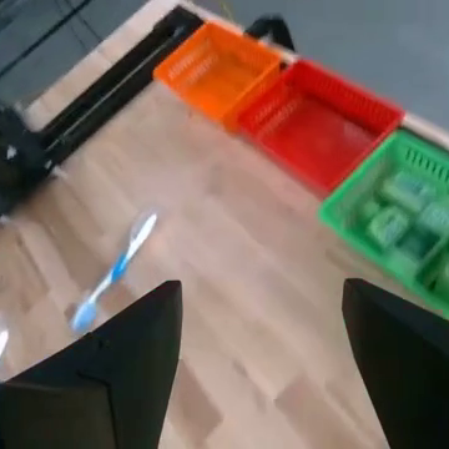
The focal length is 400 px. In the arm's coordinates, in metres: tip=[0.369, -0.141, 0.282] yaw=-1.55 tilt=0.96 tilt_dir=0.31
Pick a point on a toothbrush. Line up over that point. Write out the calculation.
Toothbrush: pixel (144, 225)
Spot straight below the gripper: (374, 410)
Offset right in the image ≈ -0.238 m
Offset up in the image ≈ 0.223 m
Image right, in the arm's axes = (cos(yaw), sin(yaw)) = (cos(-1.55), sin(-1.55)) = (0.021, -1.000)
Image up, in the arm's axes = (-sin(yaw), cos(yaw)) = (1.000, 0.021)
Move = offset right * image right + offset up * image up = -0.238 * (0.021, -1.000) + 0.223 * (1.000, 0.021) = (0.218, 0.243) m
Target = tip + move = (0.369, -0.141) + (0.218, 0.243) = (0.587, 0.102) m
Distance to move = sqrt(0.218^2 + 0.243^2) = 0.326 m
Lined up before the move (within 0.02 m)? 0.326 >= 0.02, so no
